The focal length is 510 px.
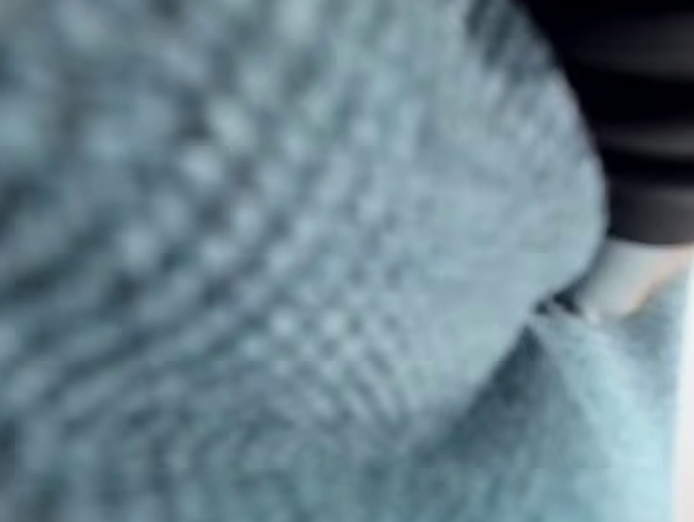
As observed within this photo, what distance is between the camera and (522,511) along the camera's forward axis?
76mm

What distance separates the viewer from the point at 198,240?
0.168 ft

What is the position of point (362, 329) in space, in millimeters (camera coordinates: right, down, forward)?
(2, 8, 62)

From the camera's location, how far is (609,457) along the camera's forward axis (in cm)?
9.0

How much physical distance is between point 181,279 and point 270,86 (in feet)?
0.071

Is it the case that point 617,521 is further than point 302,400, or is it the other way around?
point 617,521

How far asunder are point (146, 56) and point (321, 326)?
0.034 m

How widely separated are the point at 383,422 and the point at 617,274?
0.193ft

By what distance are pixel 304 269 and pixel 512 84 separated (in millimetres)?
38

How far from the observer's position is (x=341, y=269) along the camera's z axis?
5.9 centimetres

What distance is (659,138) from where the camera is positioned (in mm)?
72

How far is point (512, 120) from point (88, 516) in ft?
0.226

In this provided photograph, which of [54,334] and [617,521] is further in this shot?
[617,521]

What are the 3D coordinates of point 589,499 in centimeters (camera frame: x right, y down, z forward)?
(3.9, 3.9, 8.4)

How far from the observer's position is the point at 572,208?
84 millimetres

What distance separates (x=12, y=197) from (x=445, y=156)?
0.168 ft

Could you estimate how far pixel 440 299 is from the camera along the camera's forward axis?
72 mm

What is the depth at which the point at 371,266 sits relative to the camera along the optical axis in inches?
2.43

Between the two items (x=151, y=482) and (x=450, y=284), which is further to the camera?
(x=450, y=284)

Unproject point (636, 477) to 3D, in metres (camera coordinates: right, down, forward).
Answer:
(0.051, 0.038, 0.091)

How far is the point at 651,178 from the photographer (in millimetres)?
79
